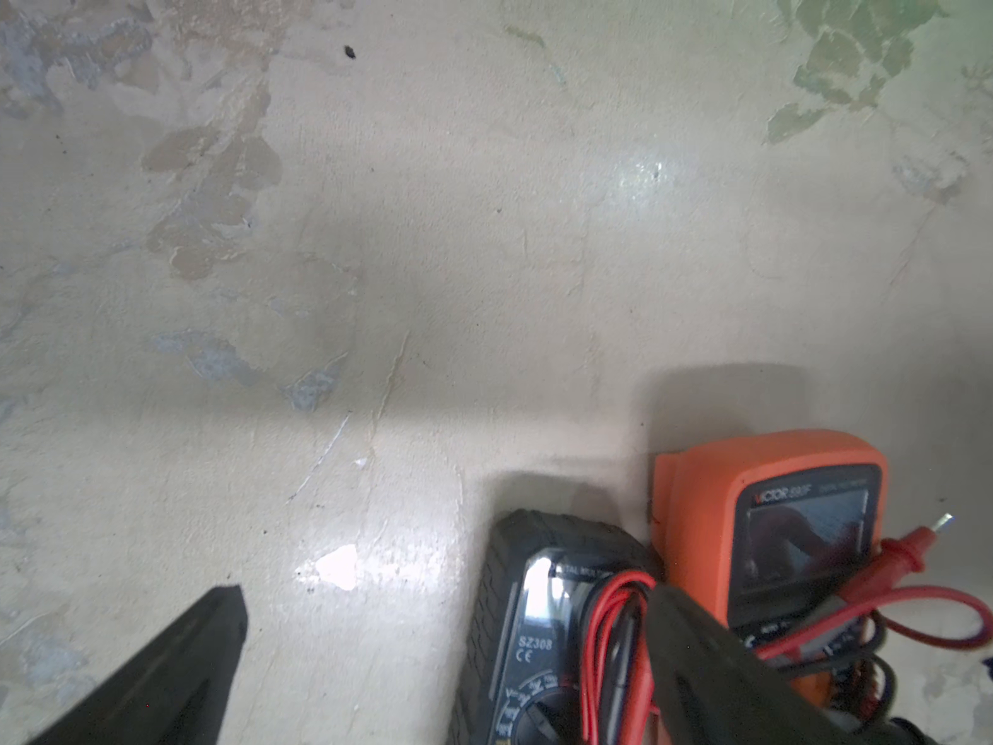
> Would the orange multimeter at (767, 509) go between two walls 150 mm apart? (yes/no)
yes
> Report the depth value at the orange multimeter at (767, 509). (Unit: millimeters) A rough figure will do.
approx. 150 mm
